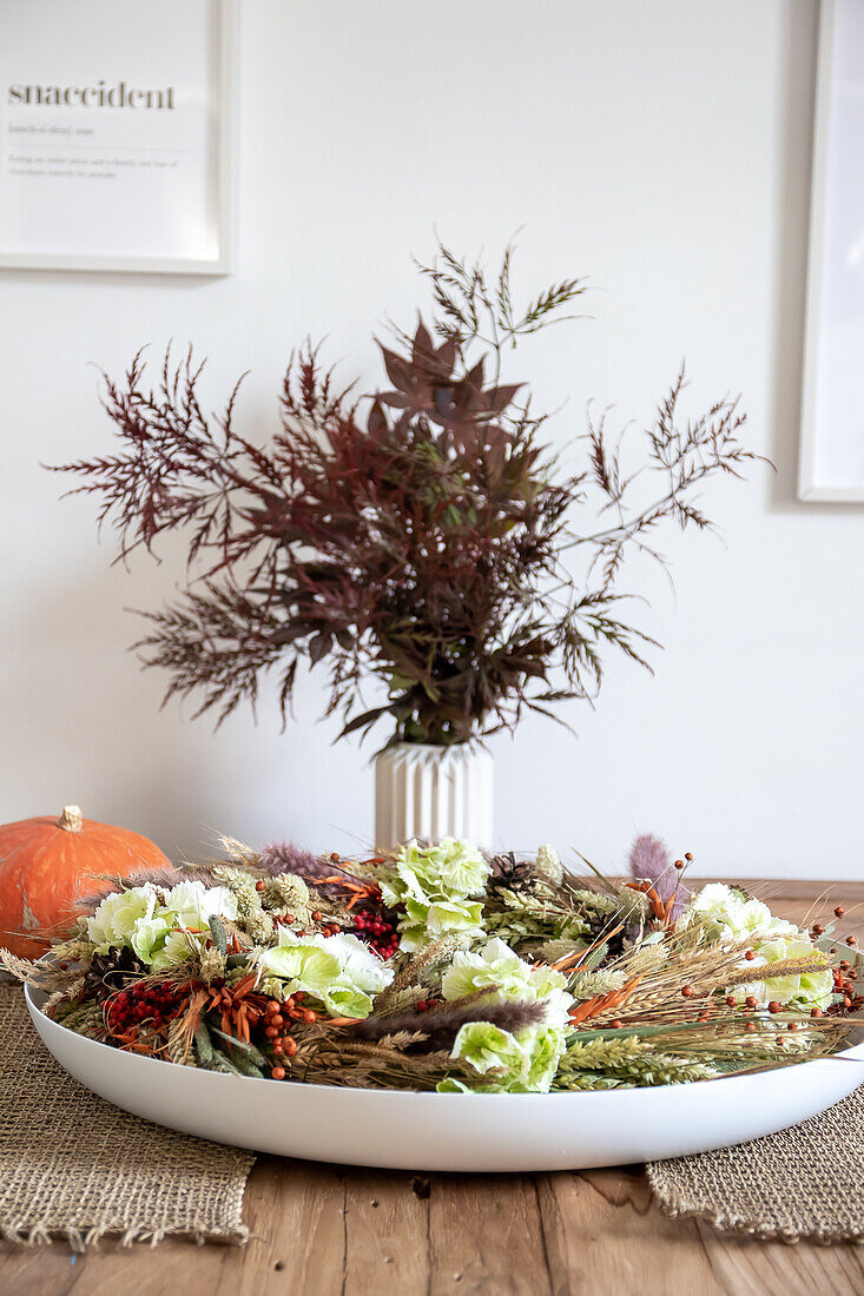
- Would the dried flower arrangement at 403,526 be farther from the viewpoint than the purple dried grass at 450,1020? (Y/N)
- Y
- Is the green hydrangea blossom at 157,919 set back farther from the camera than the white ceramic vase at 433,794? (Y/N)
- N
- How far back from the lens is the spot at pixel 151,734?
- approx. 1.51 m
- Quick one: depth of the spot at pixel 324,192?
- approx. 1.47 m
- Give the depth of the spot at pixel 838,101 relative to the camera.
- approx. 1.45 m
